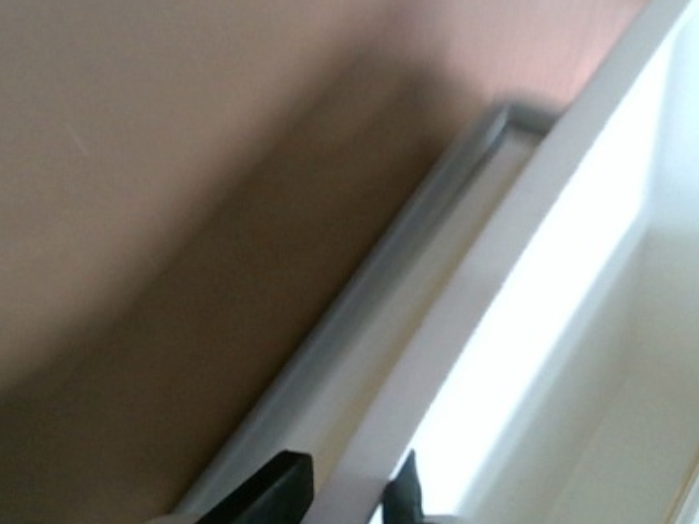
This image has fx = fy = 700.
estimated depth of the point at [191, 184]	7.7 in
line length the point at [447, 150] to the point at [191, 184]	5.5 in
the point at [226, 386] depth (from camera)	10.0 in
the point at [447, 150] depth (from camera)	11.9 in
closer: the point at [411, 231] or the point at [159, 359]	the point at [159, 359]
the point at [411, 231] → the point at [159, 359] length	4.6 in
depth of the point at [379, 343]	10.7 in
